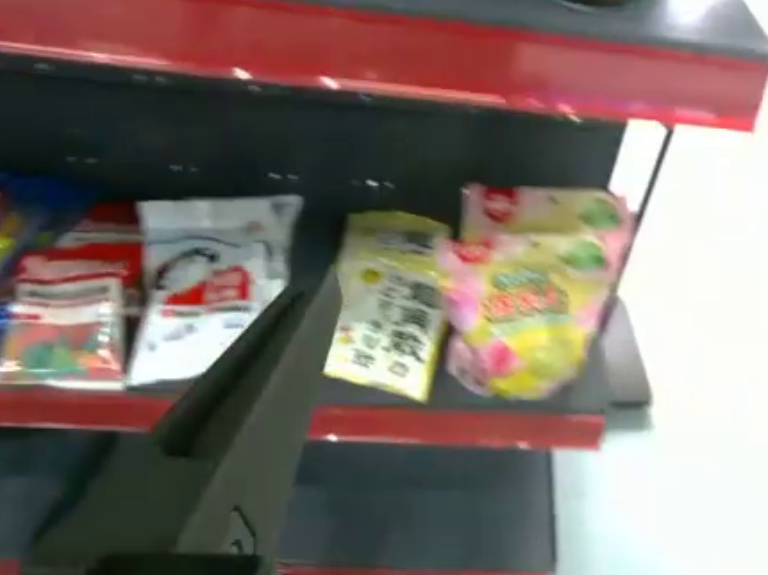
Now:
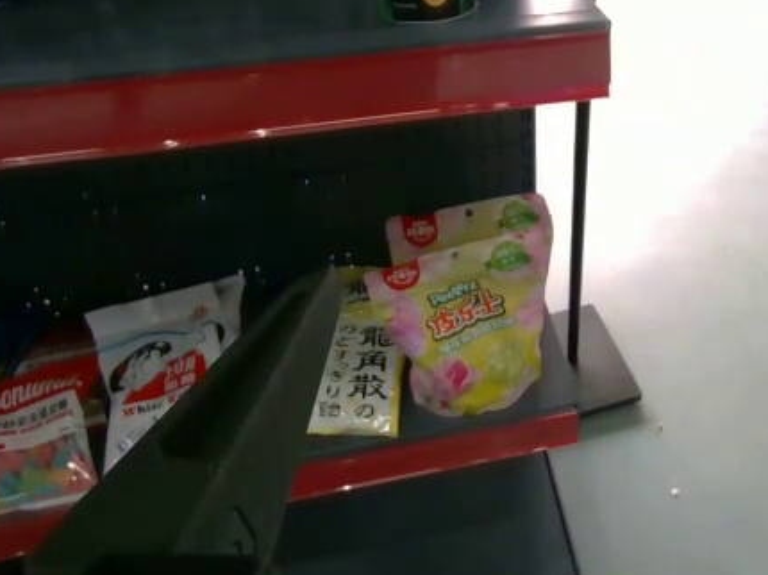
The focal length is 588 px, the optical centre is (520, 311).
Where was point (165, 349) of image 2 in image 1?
[212, 257]
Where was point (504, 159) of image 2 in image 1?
[592, 144]
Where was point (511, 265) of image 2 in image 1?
[586, 265]
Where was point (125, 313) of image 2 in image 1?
[179, 210]
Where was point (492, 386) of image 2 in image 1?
[530, 376]
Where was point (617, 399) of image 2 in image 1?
[626, 399]
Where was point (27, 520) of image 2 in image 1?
[50, 396]
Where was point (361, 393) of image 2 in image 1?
[398, 351]
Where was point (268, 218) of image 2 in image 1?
[340, 147]
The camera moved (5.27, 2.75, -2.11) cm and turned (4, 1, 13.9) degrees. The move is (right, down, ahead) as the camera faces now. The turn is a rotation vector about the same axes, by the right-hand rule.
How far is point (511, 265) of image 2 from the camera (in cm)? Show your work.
Same point in image 1: (586, 265)
Lens distortion: small
With the camera's turn undone = (586, 265) rotated by (-4, -1, -13.9) degrees = (568, 293)
Shift in x = 568 - 511 = 57 px
Pixels from centre = 568 - 520 = 48 px
Depth = (focal length * move right - pixels from centre * move ahead) / shift = (588 * 5.27 - 48 * (-2.11)) / 57 = (3098.76 - (-101.28)) / 57 = 3200.04 / 57 = 56.1 cm
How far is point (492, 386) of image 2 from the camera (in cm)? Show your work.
Same point in image 1: (530, 376)
Lens distortion: small
With the camera's turn undone = (530, 376) rotated by (-4, -1, -13.9) degrees = (540, 414)
Shift in x = 540 - 492 = 48 px
Pixels from centre = 540 - 520 = 20 px
Depth = (focal length * move right - pixels from centre * move ahead) / shift = (588 * 5.27 - 20 * (-2.11)) / 48 = (3098.76 - (-42.2)) / 48 = 3140.96 / 48 = 65.4 cm
